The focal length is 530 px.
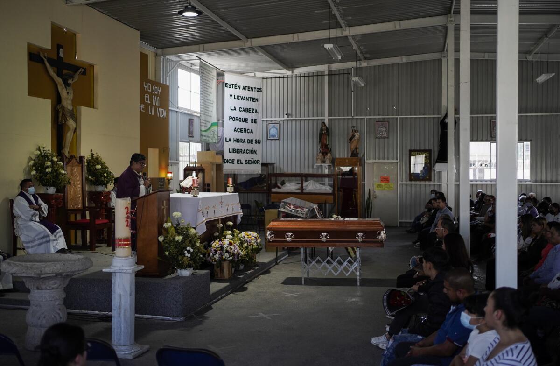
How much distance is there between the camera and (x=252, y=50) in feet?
46.1

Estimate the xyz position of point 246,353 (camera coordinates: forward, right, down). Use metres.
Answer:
(4.78, -0.30, 1.53)

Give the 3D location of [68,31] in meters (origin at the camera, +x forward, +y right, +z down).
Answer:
(9.45, -3.75, -2.68)

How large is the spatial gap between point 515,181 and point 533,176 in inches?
533

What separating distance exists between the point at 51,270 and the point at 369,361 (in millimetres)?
2787

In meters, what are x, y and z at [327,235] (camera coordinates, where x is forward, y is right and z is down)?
(7.80, 0.69, 0.76)

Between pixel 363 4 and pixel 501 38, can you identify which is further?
pixel 363 4

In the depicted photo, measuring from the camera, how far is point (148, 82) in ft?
39.9

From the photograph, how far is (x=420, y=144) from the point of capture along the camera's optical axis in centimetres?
1697

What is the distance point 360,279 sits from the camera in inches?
322

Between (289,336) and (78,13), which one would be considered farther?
(78,13)

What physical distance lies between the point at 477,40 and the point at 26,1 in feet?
37.6

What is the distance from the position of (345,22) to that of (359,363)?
928 cm

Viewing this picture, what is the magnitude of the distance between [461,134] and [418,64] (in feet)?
31.3

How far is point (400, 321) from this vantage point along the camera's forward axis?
15.3ft

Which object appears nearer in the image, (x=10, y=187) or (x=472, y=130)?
(x=10, y=187)

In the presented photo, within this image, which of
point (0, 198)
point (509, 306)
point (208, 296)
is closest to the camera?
point (509, 306)

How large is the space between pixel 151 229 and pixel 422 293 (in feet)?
10.5

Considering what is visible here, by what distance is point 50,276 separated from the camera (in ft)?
14.6

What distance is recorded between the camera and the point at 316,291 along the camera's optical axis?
292 inches

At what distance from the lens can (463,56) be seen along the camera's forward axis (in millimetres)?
8328

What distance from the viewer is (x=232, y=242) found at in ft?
25.0

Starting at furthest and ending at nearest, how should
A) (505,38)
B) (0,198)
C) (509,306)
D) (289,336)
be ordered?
1. (0,198)
2. (289,336)
3. (505,38)
4. (509,306)
